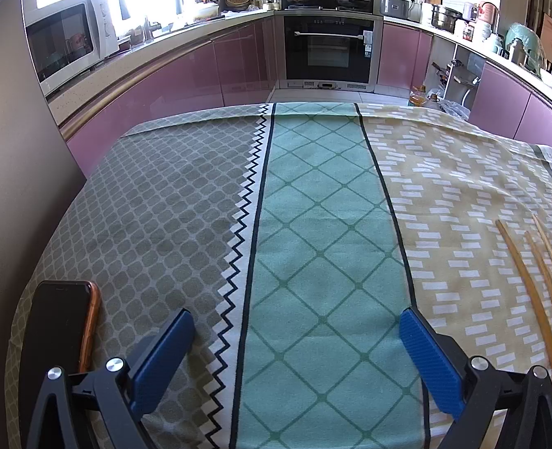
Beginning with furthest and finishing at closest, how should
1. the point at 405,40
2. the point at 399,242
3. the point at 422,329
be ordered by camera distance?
the point at 405,40
the point at 399,242
the point at 422,329

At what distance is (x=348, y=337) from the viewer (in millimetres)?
102

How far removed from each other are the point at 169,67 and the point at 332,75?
187.3 cm

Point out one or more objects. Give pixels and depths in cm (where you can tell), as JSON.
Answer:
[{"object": "wall", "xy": [3, 180]}, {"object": "orange case", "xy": [91, 323], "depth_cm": 10.7}, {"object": "oven", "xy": [327, 52], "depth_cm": 180.0}]

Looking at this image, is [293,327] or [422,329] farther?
[293,327]

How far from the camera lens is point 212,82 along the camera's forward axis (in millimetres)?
810

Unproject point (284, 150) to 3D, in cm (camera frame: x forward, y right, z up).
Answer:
(19.4, 0.6, 5.8)

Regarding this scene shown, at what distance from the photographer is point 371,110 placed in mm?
223

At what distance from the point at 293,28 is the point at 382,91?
988 mm

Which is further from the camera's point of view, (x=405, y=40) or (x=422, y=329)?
(x=405, y=40)

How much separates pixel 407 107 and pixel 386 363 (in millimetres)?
249

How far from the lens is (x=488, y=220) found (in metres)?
0.136

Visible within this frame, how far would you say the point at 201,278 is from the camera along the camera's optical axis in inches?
5.06

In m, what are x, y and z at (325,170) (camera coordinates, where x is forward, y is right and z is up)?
(0.176, 0.035, 0.039)

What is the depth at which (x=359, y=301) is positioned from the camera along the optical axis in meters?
0.113

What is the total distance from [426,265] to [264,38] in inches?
80.98

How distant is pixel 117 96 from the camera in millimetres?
373

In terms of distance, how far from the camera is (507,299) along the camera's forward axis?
9.8 cm
